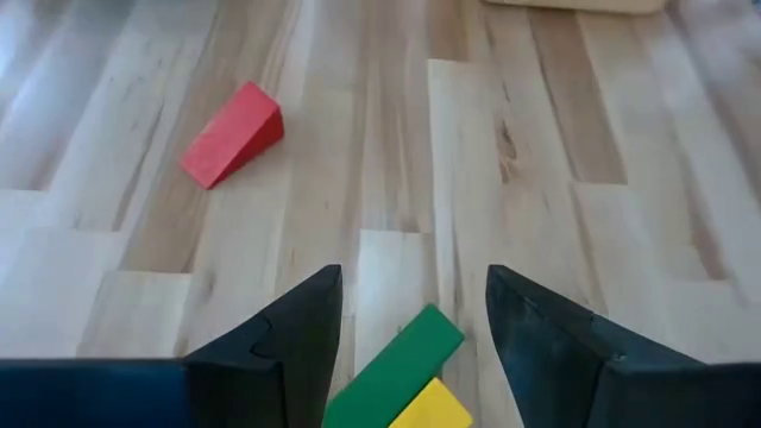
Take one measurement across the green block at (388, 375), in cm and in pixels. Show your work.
Actual size: about 2.4 cm
Edges: (373, 360), (412, 399)
Size in the image = sqrt((412 - 373)^2 + (399 - 360)^2) = 55 px
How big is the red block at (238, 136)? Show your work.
Actual size: about 6.5 cm
Edges: (197, 181), (272, 100)
Size in the image = sqrt((272 - 197)^2 + (181 - 100)^2) = 110 px
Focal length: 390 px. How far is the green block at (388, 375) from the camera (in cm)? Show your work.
Distance from the camera = focal length * actual size / size in the image = 390 * 2.4 / 55 = 17.0 cm
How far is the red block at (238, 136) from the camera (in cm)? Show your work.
Distance from the camera = focal length * actual size / size in the image = 390 * 6.5 / 110 = 23.0 cm
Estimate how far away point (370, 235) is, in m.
0.222
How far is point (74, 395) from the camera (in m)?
0.035
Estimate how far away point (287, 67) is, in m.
0.275
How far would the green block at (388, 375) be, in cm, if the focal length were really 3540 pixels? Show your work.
Distance from the camera = focal length * actual size / size in the image = 3540 * 2.4 / 55 = 154.5 cm
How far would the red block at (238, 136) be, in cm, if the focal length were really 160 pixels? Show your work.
Distance from the camera = focal length * actual size / size in the image = 160 * 6.5 / 110 = 9.5 cm
